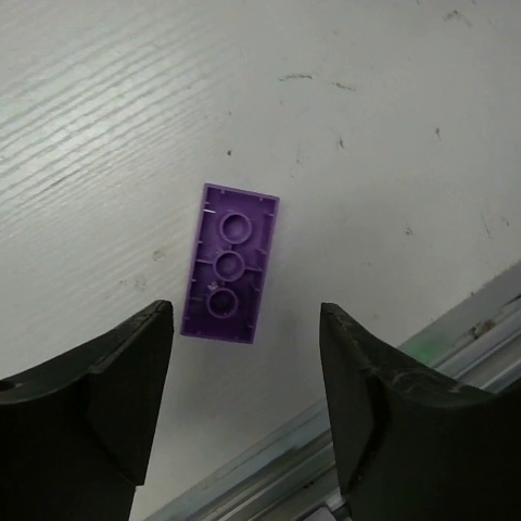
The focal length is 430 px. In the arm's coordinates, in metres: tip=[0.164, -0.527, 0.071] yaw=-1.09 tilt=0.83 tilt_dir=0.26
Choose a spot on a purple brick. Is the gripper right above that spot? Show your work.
Purple brick: pixel (238, 217)
Where the gripper would land: (229, 297)
Gap right in the picture: about 0.004 m
Gap up in the picture: about 0.034 m
Picture right, in the arm's axes = (cos(yaw), sin(yaw)) = (cos(-1.09), sin(-1.09)) = (0.462, -0.887)
Picture up, in the arm's axes = (-sin(yaw), cos(yaw)) = (0.887, 0.462)
Move = gap right * picture right + gap up * picture up = 0.004 * (0.462, -0.887) + 0.034 * (0.887, 0.462) = (0.032, 0.012) m
New position = tip + move = (0.164, -0.527) + (0.032, 0.012) = (0.196, -0.515) m
Length of the move = sqrt(0.032^2 + 0.012^2) = 0.034 m
Lined up (within 0.02 m)? 0.034 >= 0.02, so no
